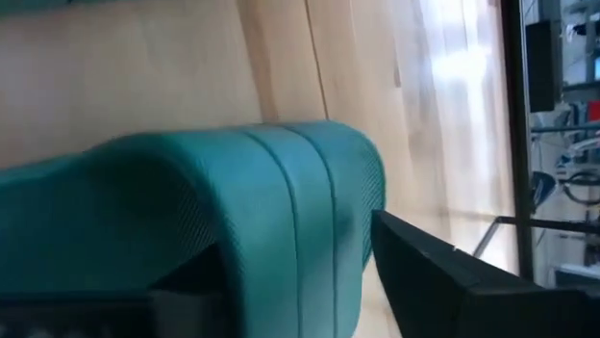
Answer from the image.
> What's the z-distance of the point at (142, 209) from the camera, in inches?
The point at (142, 209) sits about 3.7 in away.
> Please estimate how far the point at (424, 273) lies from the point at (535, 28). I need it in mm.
Roughly 2702 mm.
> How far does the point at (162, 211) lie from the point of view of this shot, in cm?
Estimated at 9.5 cm.
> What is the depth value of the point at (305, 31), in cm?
Estimated at 16.4 cm.
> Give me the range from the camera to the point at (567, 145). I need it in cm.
Estimated at 295.0 cm.
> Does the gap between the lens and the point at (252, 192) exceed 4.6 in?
No
